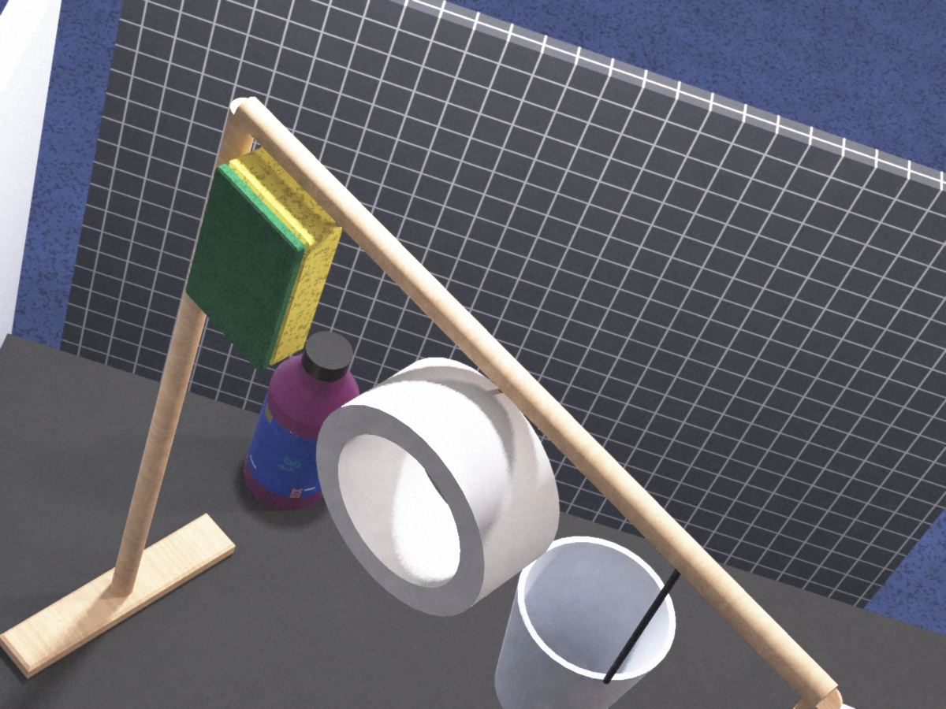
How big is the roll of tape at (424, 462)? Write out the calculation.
True size ~ 10.2 cm
Endpoints: (377, 386), (501, 584)
Apparent size = sqrt((501 - 377)**2 + (584 - 386)**2) = 234 px
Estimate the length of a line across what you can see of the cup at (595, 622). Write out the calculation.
True size ~ 7.8 cm
Endpoints: (508, 622), (675, 622)
Apparent size = 675 - 508 = 167 px
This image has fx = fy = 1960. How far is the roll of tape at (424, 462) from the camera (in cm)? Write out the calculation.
Distance from the camera = focal length * true size / apparent size = 1960 * 10.2 / 234 = 85.4 cm
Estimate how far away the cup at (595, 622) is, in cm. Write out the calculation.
Distance from the camera = focal length * true size / apparent size = 1960 * 7.8 / 167 = 91.5 cm
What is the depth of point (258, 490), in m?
1.291
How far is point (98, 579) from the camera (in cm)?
121.2
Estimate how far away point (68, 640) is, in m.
1.181
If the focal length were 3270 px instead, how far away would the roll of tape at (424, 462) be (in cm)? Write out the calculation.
Distance from the camera = focal length * true size / apparent size = 3270 * 10.2 / 234 = 142.5 cm
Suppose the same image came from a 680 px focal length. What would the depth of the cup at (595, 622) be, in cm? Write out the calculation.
Distance from the camera = focal length * true size / apparent size = 680 * 7.8 / 167 = 31.8 cm
